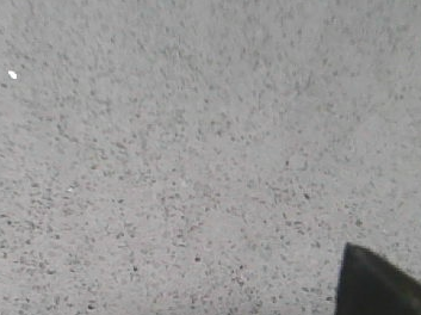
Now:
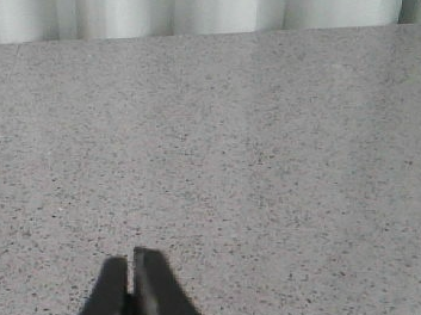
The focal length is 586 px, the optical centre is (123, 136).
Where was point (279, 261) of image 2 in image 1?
[274, 144]
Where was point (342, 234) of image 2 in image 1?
[349, 105]
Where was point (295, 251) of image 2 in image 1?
[293, 129]
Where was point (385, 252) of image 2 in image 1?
[397, 128]
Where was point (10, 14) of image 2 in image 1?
out of view
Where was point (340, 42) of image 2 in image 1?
out of view
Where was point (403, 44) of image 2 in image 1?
out of view
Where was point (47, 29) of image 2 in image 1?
out of view
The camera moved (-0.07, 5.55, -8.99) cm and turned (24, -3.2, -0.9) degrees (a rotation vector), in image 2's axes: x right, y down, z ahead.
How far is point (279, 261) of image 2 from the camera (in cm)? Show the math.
In image 1: (274, 144)
Lens distortion: small
Without the rotation = (274, 144) rotated by (-24, 3.2, 0.9) degrees = (325, 412)
Disparity in y = 412 − 261 = 151 px
Pixels from centre = 412 − 136 = 276 px
Depth = (focal length × move down − pixels from centre × move ahead) / disparity = (586 × 5.55 − 276 × (-8.99)) / 151 = (3252.3 − (-2481.24)) / 151 = 5733.54 / 151 = 38.0 cm
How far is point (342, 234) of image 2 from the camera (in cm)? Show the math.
In image 1: (349, 105)
Lens distortion: small
Without the rotation = (349, 105) rotated by (-24, 3.2, 0.9) degrees = (404, 368)
Disparity in y = 368 − 234 = 134 px
Pixels from centre = 368 − 136 = 232 px
Depth = (focal length × move down − pixels from centre × move ahead) / disparity = (586 × 5.55 − 232 × (-8.99)) / 134 = (3252.3 − (-2085.68)) / 134 = 5337.98 / 134 = 39.8 cm
